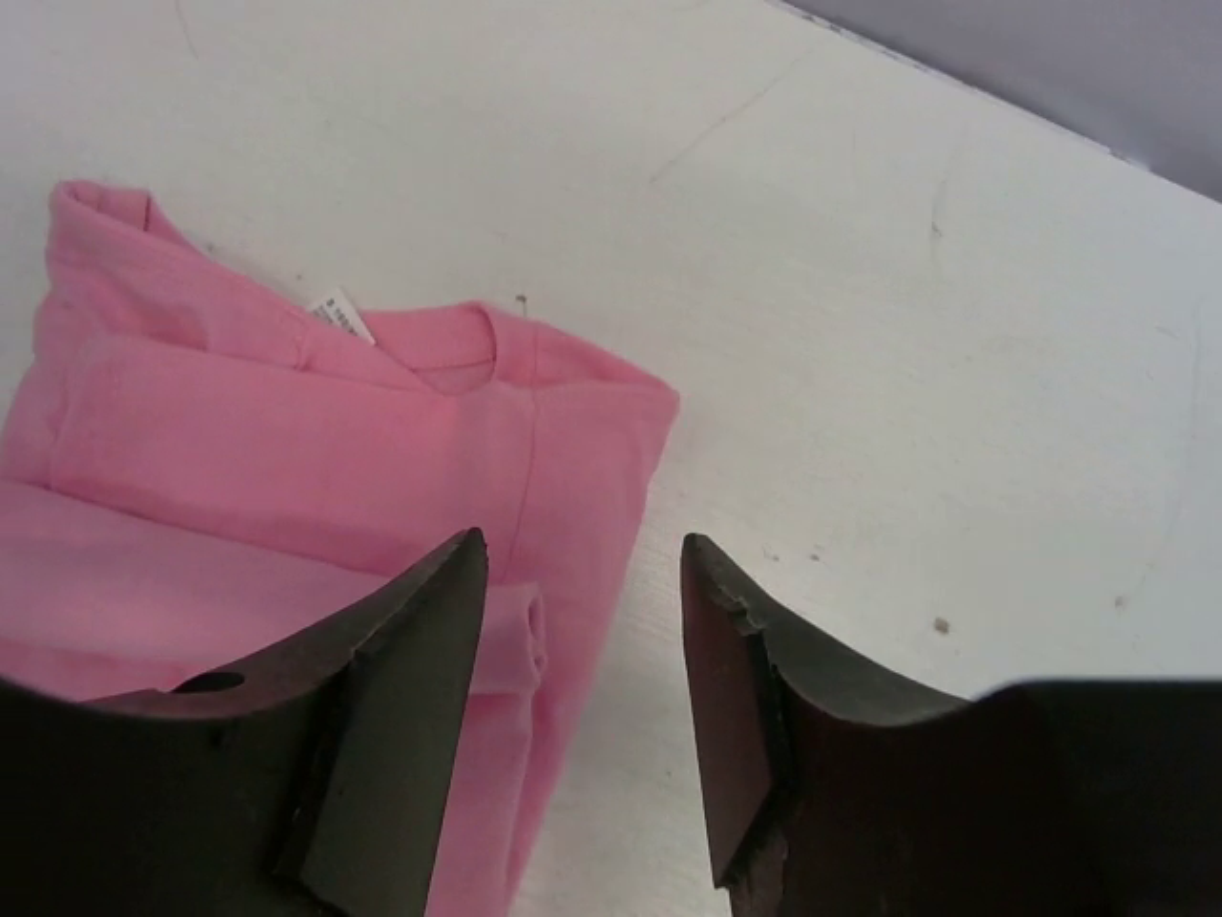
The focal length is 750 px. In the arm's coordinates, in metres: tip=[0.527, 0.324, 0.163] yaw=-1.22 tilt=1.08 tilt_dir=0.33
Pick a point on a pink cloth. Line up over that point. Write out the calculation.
Pink cloth: at (222, 467)
Where the gripper would land: (582, 582)
Offset right in the picture ≈ -0.135 m
Offset up in the picture ≈ 0.041 m
Picture right, in the arm's axes = (cos(yaw), sin(yaw)) = (cos(-1.22), sin(-1.22)) = (0.344, -0.939)
Picture up, in the arm's axes = (-sin(yaw), cos(yaw)) = (0.939, 0.344)
Move = offset right * picture right + offset up * picture up = -0.135 * (0.344, -0.939) + 0.041 * (0.939, 0.344) = (-0.008, 0.141) m
Target = tip + move = (0.527, 0.324) + (-0.008, 0.141) = (0.519, 0.465) m
Distance to move = sqrt((-0.008)^2 + 0.141^2) = 0.141 m
Lined up before the move (within 0.02 m)? 0.141 >= 0.02, so no
